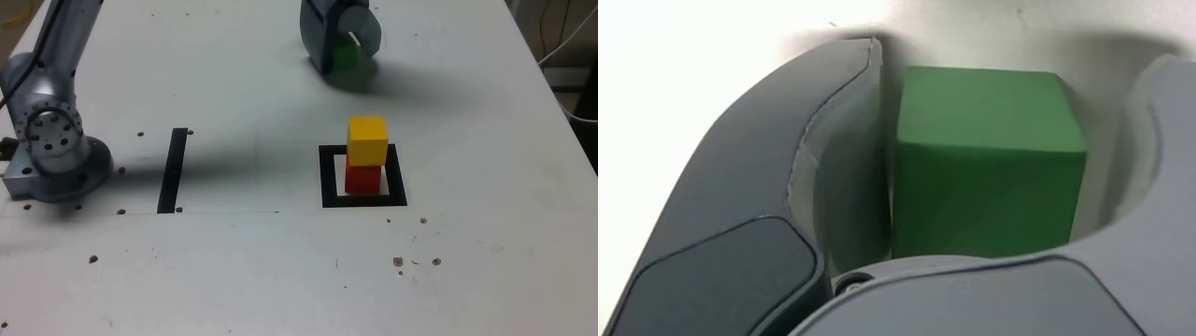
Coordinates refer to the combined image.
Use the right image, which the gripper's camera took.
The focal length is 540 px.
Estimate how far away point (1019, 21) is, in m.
0.14
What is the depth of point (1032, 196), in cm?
11.2
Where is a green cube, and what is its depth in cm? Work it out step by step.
Pixel: (988, 160)
Edge pixels: (896, 161), (1084, 169)
Span in pixels = √((1084 - 896)² + (169 - 161)²) = 188 px
True span ≈ 3.8 cm
Distance = focal length × true span / span in pixels = 540 × 3.8 / 188 = 10.9 cm
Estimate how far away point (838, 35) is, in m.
0.14
